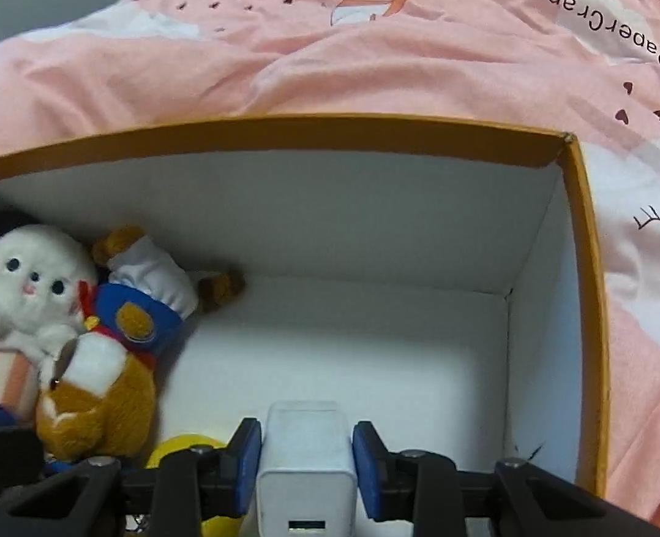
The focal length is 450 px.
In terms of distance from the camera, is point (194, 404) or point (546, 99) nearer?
point (194, 404)

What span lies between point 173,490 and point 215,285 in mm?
167

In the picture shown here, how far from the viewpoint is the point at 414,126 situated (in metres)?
0.136

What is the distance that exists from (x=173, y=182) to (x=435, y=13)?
0.342 m

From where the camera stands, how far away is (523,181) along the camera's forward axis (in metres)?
0.146

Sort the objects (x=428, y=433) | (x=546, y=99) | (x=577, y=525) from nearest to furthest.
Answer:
(x=577, y=525), (x=428, y=433), (x=546, y=99)

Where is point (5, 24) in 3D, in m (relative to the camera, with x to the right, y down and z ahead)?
(-0.848, -0.693, 0.871)

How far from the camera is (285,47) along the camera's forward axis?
34.4cm

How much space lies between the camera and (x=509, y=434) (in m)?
0.171

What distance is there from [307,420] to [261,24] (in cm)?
38.3

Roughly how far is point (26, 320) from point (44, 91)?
7.17 inches

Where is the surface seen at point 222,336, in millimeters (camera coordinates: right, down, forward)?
(-55, 34, 228)

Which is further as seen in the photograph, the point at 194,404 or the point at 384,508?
the point at 194,404

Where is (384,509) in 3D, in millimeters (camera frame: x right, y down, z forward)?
(12, 48, 83)

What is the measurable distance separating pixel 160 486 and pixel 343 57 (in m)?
0.289

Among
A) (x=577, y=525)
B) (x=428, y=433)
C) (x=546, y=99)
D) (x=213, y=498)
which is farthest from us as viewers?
(x=546, y=99)

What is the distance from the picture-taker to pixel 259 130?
0.486ft

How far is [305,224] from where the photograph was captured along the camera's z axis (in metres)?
0.196

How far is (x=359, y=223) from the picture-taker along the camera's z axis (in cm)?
19.1

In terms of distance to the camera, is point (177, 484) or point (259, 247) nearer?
point (177, 484)

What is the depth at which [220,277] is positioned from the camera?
0.230 meters

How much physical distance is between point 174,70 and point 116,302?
0.643ft

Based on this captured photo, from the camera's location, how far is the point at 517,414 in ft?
0.549
